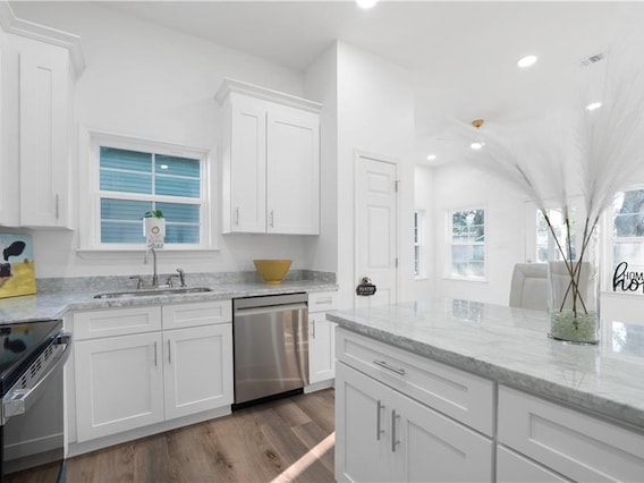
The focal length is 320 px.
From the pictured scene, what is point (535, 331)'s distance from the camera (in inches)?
47.0

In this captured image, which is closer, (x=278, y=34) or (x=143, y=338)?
(x=143, y=338)

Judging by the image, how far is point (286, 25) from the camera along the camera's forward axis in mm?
2705

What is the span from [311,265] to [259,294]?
35.4 inches

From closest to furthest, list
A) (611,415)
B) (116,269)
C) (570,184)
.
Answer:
(611,415), (570,184), (116,269)

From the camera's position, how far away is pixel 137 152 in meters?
2.66

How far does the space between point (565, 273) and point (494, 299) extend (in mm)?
5138

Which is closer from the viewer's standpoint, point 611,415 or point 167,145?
point 611,415

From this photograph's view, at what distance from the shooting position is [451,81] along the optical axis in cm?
353

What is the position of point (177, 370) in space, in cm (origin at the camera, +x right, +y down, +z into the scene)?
(-96, 85, 209)

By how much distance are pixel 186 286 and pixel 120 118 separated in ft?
4.76

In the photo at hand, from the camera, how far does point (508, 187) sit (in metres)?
1.16

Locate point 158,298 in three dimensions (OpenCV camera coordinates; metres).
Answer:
(-1.06, 0.37, 2.03)

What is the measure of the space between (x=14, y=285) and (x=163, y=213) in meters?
1.09

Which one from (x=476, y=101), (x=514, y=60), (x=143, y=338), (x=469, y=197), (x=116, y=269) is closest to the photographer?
(x=143, y=338)

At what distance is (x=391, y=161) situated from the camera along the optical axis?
3.20m

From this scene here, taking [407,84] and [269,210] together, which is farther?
[407,84]

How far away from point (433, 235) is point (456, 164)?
1.46m

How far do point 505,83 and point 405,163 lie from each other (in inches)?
60.3

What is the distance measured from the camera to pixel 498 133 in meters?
1.09

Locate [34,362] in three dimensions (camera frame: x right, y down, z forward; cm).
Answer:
(-97, 41, 106)

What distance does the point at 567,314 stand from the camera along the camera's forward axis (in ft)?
3.46

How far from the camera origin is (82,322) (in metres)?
1.83
